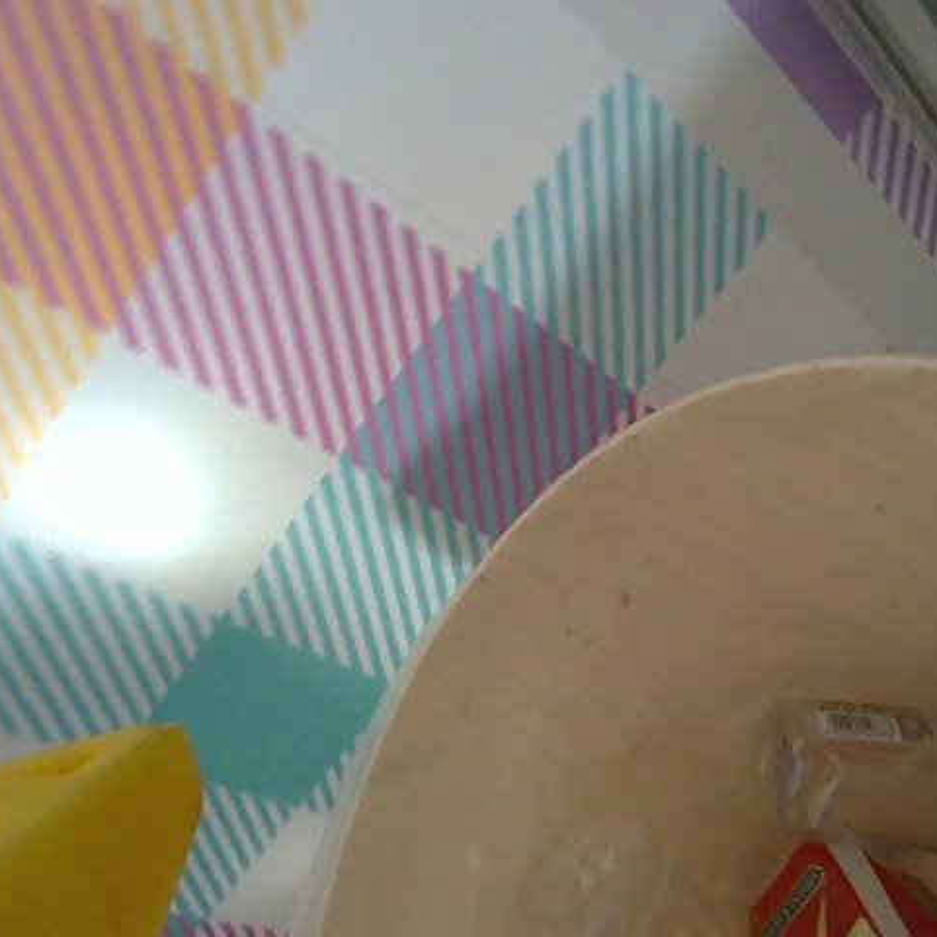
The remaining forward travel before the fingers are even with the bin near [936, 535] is 13.0 centimeters.
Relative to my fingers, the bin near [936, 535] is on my right.
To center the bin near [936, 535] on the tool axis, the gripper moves 10.9 centimeters to the right and 4.6 centimeters down.
